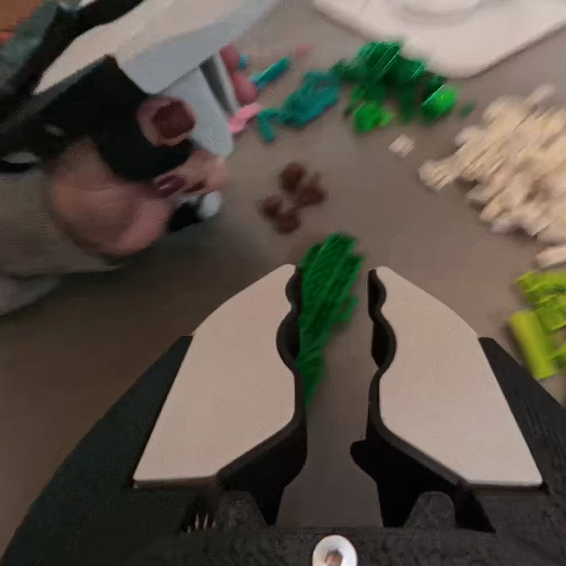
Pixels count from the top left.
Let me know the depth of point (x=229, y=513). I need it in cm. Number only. 5.9
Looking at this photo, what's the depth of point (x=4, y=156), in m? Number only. 0.165
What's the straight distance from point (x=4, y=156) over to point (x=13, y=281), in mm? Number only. 103
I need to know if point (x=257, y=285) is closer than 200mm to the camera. yes
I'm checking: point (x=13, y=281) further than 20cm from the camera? yes
